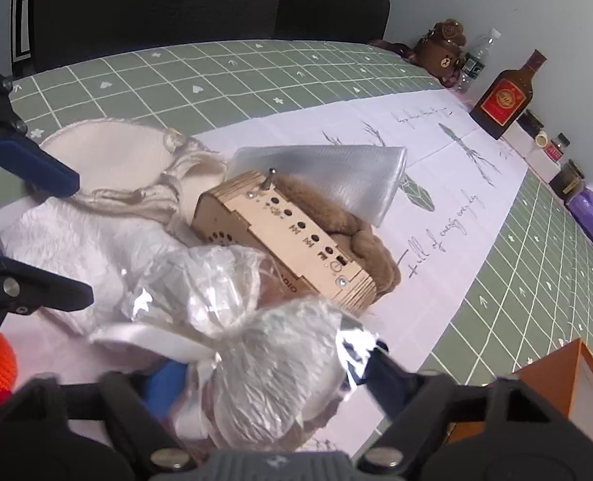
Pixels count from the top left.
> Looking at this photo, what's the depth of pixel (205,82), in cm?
Somewhere near 40.8 centimetres.
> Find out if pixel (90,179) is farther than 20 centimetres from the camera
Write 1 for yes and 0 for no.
1
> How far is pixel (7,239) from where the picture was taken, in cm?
19.2 centimetres, roughly.
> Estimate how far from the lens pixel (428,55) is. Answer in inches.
I'd say 33.2 inches.
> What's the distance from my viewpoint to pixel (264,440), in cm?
Its depth is about 11.2 centimetres.
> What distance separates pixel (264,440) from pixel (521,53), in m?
approx 1.064 metres
